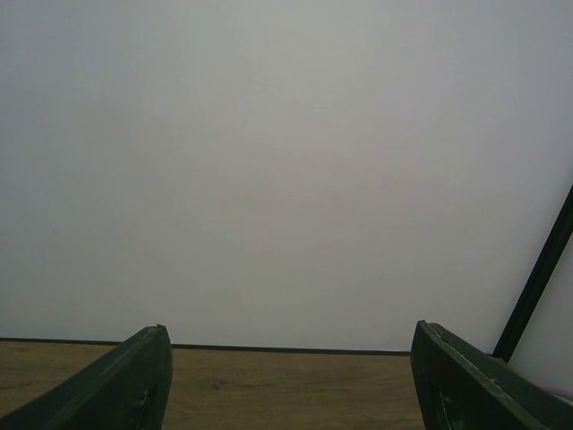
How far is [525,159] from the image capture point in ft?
2.451

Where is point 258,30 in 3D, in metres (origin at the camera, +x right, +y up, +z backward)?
(-0.049, 0.286, -0.533)

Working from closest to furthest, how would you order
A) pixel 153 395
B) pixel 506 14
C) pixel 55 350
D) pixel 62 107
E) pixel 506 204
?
pixel 153 395
pixel 62 107
pixel 55 350
pixel 506 14
pixel 506 204

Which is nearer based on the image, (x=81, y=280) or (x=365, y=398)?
(x=81, y=280)

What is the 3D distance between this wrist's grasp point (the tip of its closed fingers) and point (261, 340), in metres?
0.673

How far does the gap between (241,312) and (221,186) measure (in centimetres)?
25.7

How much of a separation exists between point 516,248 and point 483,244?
3.99 inches

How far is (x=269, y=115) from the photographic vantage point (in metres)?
0.580

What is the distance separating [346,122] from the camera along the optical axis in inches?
24.36

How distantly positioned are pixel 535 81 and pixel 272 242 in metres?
0.607

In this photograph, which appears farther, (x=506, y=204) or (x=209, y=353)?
(x=506, y=204)

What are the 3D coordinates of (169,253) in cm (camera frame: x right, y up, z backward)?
(-21.2, -6.3, -61.6)

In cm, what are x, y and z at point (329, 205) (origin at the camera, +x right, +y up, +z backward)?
(7.4, 2.4, -66.6)

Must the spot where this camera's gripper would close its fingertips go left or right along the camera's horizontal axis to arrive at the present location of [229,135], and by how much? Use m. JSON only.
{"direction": "left", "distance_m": 0.100}

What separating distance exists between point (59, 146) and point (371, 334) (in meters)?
0.707

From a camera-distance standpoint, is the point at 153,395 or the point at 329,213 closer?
the point at 153,395

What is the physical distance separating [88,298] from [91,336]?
7.8 cm

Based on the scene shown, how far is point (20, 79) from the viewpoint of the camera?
0.479 meters

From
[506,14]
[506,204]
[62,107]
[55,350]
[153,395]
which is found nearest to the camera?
[153,395]

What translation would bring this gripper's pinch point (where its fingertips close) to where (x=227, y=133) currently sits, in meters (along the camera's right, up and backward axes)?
(-0.102, 0.172, -0.479)

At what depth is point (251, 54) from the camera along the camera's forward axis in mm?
541

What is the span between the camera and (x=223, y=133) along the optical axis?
572 millimetres

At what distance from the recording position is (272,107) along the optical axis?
0.578 meters

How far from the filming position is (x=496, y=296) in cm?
86.8

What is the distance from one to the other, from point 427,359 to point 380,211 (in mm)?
635

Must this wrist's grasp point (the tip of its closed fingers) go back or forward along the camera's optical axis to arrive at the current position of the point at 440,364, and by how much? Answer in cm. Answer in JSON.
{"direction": "back", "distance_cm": 1.8}

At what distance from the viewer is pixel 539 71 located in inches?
26.71
